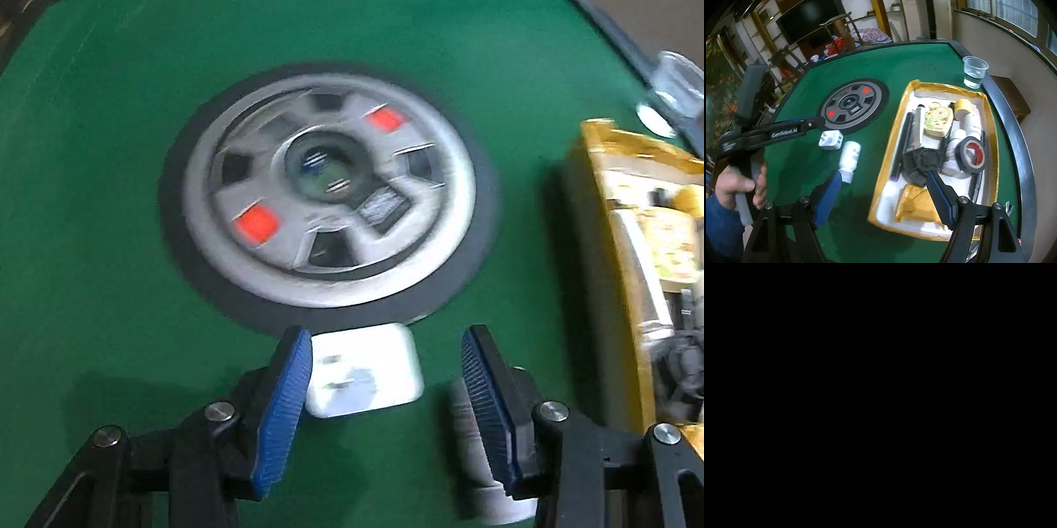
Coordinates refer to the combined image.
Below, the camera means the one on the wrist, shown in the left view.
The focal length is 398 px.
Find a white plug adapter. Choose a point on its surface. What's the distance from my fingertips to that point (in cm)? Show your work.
Where the fingertips would meet: pixel (386, 341), depth ≈ 13.1 cm
White plug adapter: pixel (364, 372), depth ≈ 17.1 cm
Forward = object depth − fingertip depth = 17.1 − 13.1 = 4.0 cm
Right of the fingertips ≈ -1.0 cm
Down from the fingertips ≈ 2.6 cm
Straight-line distance = √(forward² + right² + down²) = √(4.0² + (-1.0)² + 2.6²) = 4.9 cm
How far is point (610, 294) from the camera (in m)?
0.205
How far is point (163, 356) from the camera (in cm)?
18.1
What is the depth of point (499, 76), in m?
0.329
